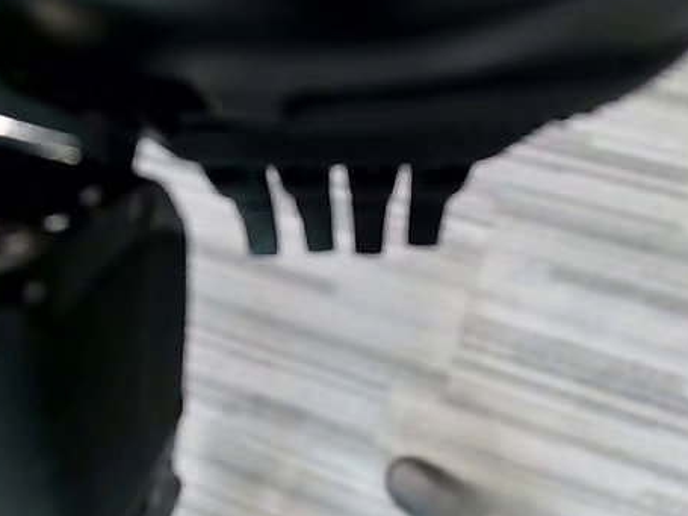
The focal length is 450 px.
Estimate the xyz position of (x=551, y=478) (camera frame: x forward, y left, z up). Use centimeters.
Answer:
(51.0, -23.6, -25.2)

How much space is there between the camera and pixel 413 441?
555 mm

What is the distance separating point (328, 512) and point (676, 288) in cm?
50.3

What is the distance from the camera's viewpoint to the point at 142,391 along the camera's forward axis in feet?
0.39

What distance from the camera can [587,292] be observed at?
1.817 feet

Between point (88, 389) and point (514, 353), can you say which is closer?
point (88, 389)

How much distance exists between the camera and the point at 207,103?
6.3 centimetres

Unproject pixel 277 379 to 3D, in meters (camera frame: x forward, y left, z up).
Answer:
(0.613, 0.088, -0.161)

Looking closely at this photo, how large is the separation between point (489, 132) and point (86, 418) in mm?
103

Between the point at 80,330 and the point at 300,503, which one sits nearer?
the point at 80,330

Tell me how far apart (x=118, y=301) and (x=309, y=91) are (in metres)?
0.07

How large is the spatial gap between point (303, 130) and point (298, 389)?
57.0 cm

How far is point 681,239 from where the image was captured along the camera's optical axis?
549 millimetres

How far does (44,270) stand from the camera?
8.6 centimetres

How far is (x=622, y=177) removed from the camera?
1.917ft

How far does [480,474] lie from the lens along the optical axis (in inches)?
20.82

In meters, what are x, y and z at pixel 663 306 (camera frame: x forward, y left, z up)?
(0.532, -0.385, -0.058)

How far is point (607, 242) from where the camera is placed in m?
0.57

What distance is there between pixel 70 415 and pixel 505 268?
55.3 cm

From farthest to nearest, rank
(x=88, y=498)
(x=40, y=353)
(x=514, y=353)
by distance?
(x=514, y=353) > (x=88, y=498) > (x=40, y=353)

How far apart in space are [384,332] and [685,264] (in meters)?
0.38

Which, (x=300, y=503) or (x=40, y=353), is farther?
(x=300, y=503)

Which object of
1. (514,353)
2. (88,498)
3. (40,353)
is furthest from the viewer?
(514,353)
